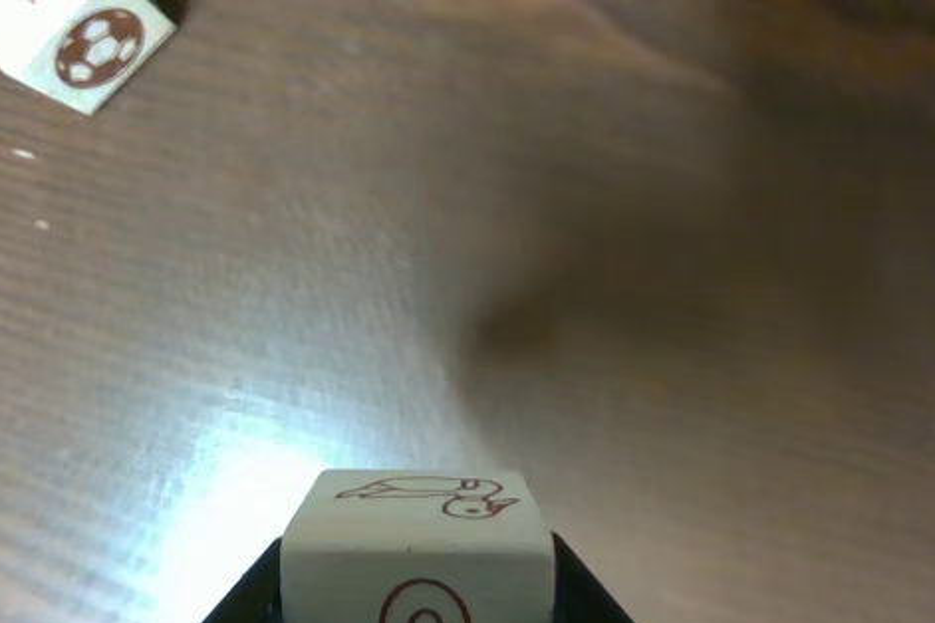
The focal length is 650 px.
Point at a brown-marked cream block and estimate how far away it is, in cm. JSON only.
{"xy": [415, 546], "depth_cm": 7.0}
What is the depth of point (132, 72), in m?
0.15
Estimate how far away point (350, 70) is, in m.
0.15
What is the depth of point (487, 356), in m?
0.15
